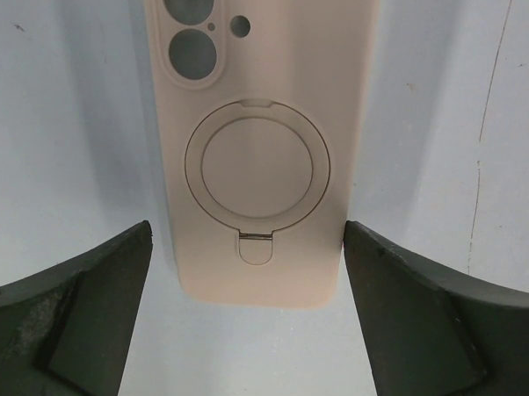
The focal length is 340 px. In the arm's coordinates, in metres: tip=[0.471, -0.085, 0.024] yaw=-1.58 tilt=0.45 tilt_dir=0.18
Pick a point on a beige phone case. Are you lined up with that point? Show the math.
Beige phone case: pixel (260, 59)
Going straight down, the gripper lands at: (246, 231)
Gap right in the picture ≈ 0.006 m
Gap up in the picture ≈ 0.070 m
Picture right, in the arm's axes = (cos(yaw), sin(yaw)) = (cos(-1.58), sin(-1.58)) = (-0.009, -1.000)
Picture up, in the arm's axes = (-sin(yaw), cos(yaw)) = (1.000, -0.009)
Move = gap right · picture right + gap up · picture up = 0.006 · (-0.009, -1.000) + 0.070 · (1.000, -0.009) = (0.070, -0.007) m
Target = tip + move = (0.471, -0.085) + (0.070, -0.007) = (0.541, -0.092) m
Length of the move = √(0.070² + (-0.007)²) = 0.070 m
Lined up (within 0.02 m)? 0.070 ≥ 0.02, so no
